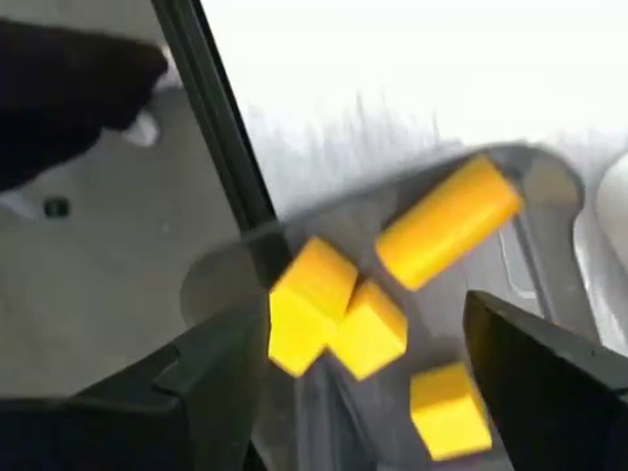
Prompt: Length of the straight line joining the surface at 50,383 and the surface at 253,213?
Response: about 1492 millimetres

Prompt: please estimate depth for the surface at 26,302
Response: about 1300 millimetres

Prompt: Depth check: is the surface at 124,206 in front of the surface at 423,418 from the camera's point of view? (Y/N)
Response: N

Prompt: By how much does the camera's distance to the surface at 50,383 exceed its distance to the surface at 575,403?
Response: about 1320 millimetres

